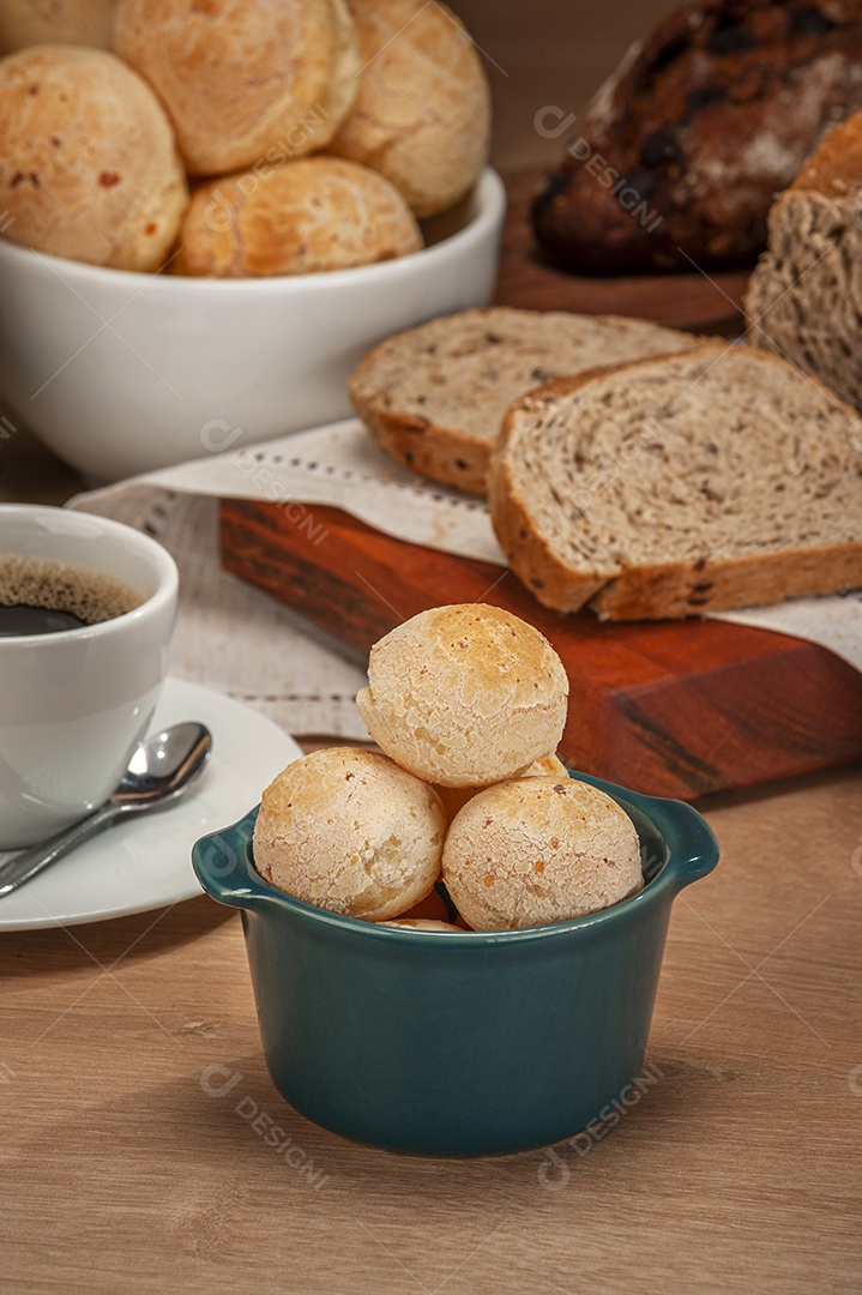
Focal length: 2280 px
**distance the sliced bread located at <482, 378> and the bread slice with seeds located at <681, 487>
Answer in inches. No need to be exact. Answer in a sentence.**
Taking depth into account, the sliced bread located at <482, 378> and the bread slice with seeds located at <681, 487> are 4 inches apart.

**Which is nearer to us in this shot, the cheese bread ball located at <295, 222> or the green ceramic ramekin? Answer in a sentence.**
Comparing how far the cheese bread ball located at <295, 222> and the green ceramic ramekin are from the camera, the nearer is the green ceramic ramekin.

